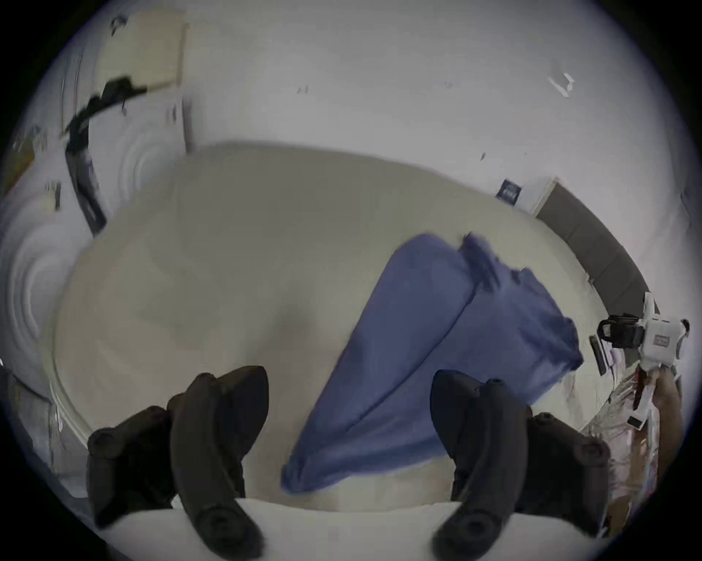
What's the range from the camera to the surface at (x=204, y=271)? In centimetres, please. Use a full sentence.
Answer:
Relative to the camera, the surface at (x=204, y=271) sits at a depth of 28.5 cm.
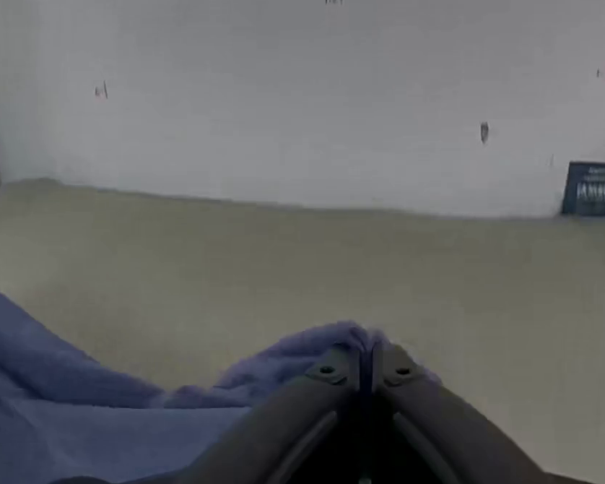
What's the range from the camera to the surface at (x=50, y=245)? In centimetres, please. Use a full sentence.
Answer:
Relative to the camera, the surface at (x=50, y=245) sits at a depth of 85.9 cm.
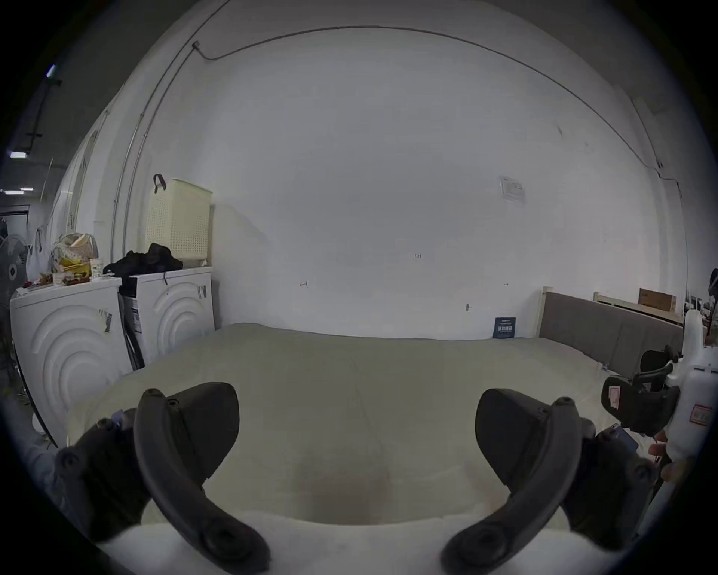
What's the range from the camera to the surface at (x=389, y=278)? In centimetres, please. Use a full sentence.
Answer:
Relative to the camera, the surface at (x=389, y=278) sits at a depth of 117.5 cm.
